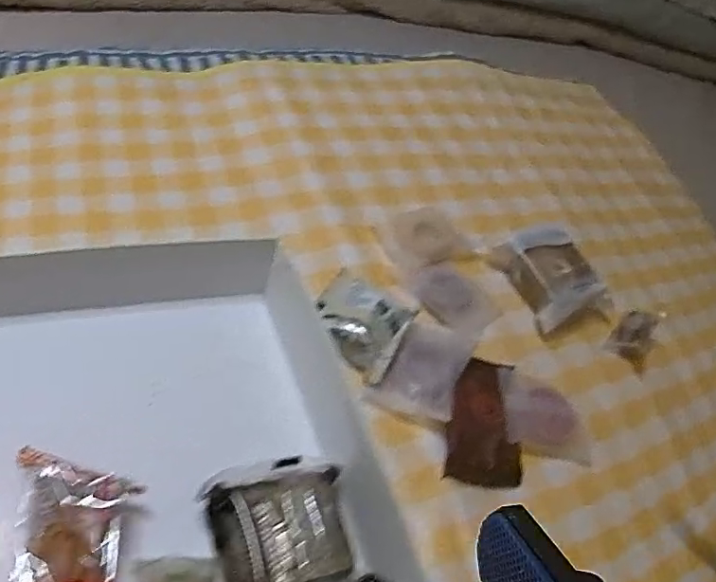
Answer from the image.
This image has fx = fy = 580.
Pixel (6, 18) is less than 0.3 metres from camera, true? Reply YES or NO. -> NO.
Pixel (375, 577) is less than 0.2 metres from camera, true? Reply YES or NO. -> NO.
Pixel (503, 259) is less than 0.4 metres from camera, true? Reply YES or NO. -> NO.
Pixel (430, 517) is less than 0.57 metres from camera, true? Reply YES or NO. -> YES.
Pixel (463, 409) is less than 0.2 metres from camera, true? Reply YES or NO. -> NO.
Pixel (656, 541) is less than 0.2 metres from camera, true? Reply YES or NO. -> NO.
